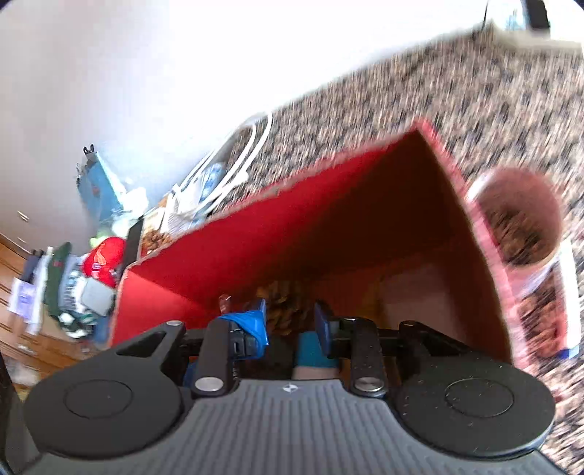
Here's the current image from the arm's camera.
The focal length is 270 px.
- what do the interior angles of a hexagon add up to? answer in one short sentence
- the interior angles of a hexagon add up to 720 degrees.
- Let me know the depth of the spot at pixel (425, 403).
- 4.7 cm
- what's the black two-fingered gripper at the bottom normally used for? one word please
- grasping
- I'm trying to tell which is farther from the camera, the spot at pixel (302, 106) or the pink cup seen at (518, 219).
- the spot at pixel (302, 106)
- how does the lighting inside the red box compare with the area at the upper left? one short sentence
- the inside of the box is dark and shadowy, while the upper left is very bright.
- How far apart, point to point, are the spot at pixel (346, 399) and the pink cup seen at (518, 219)?
- 21.8 cm
- Report the depth difference of the spot at pixel (165, 65) with respect to the spot at pixel (264, 363).
- 21.4 cm
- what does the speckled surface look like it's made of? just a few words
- granite or similar stone
